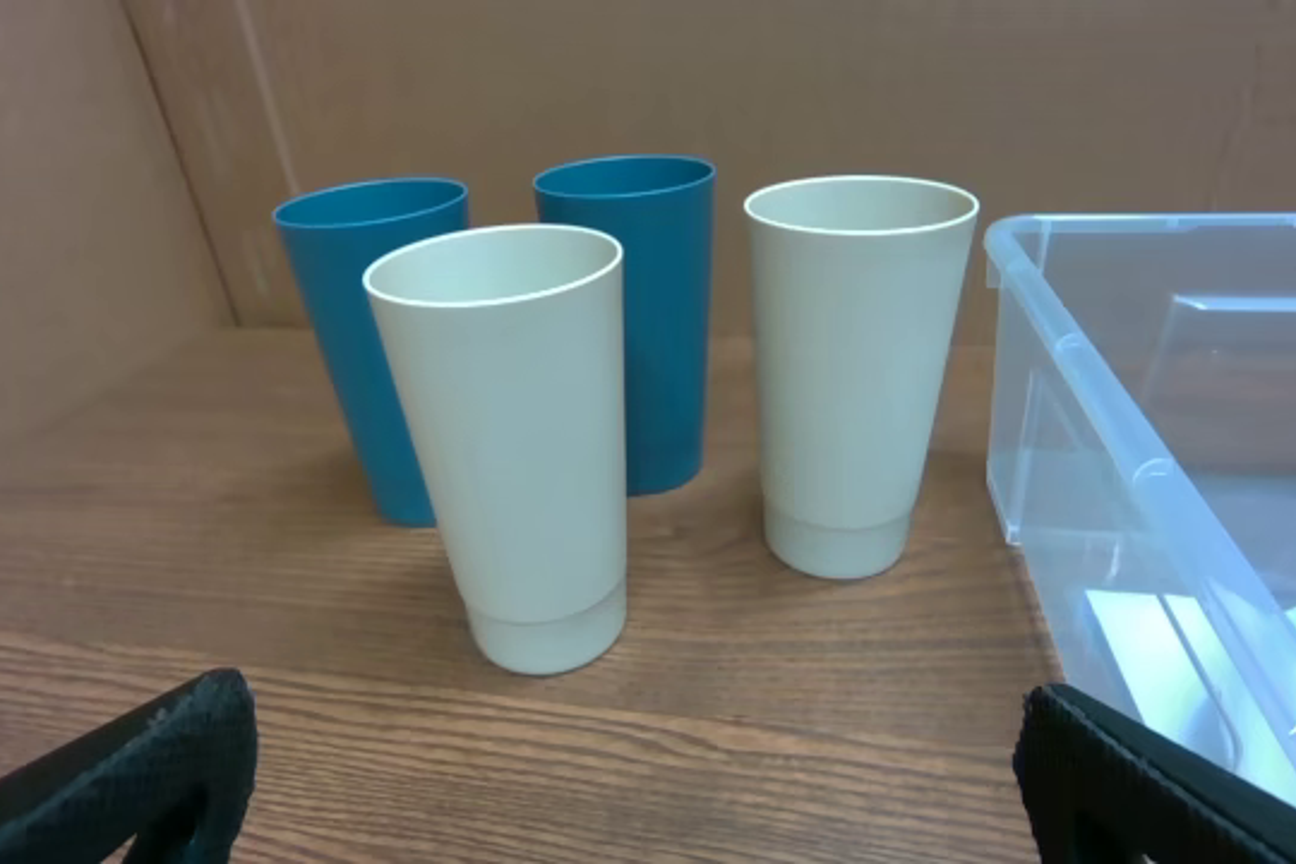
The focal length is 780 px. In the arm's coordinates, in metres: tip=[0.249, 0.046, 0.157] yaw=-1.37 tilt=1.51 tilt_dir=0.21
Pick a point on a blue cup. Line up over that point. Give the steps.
Blue cup: at (637, 200)
Where the gripper would land: below the image
Error right in the image ≈ -0.004 m
Error up in the image ≈ 0.287 m
Image right, in the arm's axes = (cos(yaw), sin(yaw)) = (cos(-1.37), sin(-1.37)) = (0.199, -0.980)
Image up, in the arm's axes = (-sin(yaw), cos(yaw)) = (0.980, 0.199)
Move = error right × image right + error up × image up = -0.004 × (0.199, -0.980) + 0.287 × (0.980, 0.199) = (0.280, 0.061) m
Target = tip + move = (0.249, 0.046) + (0.280, 0.061) = (0.529, 0.107) m
Length of the move = √(0.280² + 0.061²) = 0.287 m
Lined up before moving (within 0.02 m)? 0.287 ≥ 0.02, so no
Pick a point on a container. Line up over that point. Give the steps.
Container: at (1198, 447)
Where the gripper would land: below the image
Error right in the image ≈ 0.284 m
Error up in the image ≈ 0.285 m
Image right, in the arm's axes = (cos(yaw), sin(yaw)) = (cos(-1.37), sin(-1.37)) = (0.199, -0.980)
Image up, in the arm's axes = (-sin(yaw), cos(yaw)) = (0.980, 0.199)
Move = error right × image right + error up × image up = 0.284 × (0.199, -0.980) + 0.285 × (0.980, 0.199) = (0.336, -0.222) m
Target = tip + move = (0.249, 0.046) + (0.336, -0.222) = (0.585, -0.176) m
Length of the move = √(0.336² + (-0.222)²) = 0.403 m
Lined up before moving (within 0.02 m)? 0.403 ≥ 0.02, so no
